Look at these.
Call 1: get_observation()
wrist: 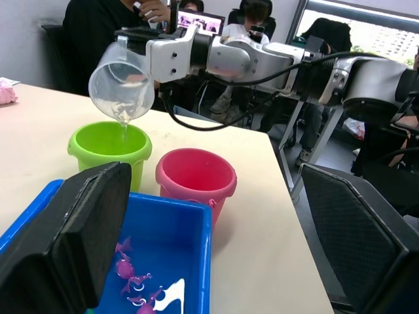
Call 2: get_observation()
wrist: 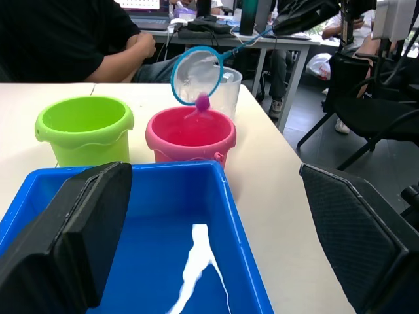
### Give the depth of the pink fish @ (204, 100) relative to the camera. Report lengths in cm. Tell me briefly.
Roughly 33.4 cm from the viewpoint.

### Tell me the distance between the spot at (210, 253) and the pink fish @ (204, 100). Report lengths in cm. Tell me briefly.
Somewhere around 18.7 cm.

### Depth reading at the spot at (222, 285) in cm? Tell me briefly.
22.3 cm or so.

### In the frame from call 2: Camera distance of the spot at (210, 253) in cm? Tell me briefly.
About 25.0 cm.

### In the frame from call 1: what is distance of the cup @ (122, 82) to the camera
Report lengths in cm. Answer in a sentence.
That's 34.4 cm.

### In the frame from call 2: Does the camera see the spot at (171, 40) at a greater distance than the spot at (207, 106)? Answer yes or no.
Yes.

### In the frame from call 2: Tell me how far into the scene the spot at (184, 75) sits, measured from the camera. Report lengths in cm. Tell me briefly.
Roughly 31.7 cm.

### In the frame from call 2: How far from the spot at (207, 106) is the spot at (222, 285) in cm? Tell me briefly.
Just about 21.5 cm.

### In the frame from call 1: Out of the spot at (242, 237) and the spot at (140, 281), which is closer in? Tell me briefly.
The spot at (140, 281), by the look of it.

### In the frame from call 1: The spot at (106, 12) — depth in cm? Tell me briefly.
96.0 cm.

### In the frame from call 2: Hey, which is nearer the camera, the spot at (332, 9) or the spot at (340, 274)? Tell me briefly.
the spot at (340, 274)

